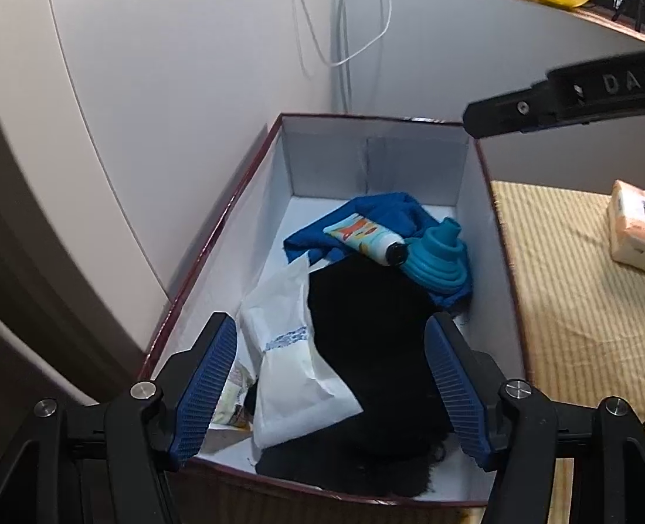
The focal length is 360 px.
Question: Find any box. Give the pixel, then the depth in millimeters. Not visible? Then just say "NOT_FOUND".
Answer: (x=479, y=198), 263 mm

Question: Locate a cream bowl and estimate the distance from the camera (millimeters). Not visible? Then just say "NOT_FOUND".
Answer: NOT_FOUND

Question: From this vantage point, how far off is the tube? [millimeters]
Not visible? Then just say "NOT_FOUND".
Answer: 275

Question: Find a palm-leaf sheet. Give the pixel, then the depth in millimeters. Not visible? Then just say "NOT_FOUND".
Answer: NOT_FOUND

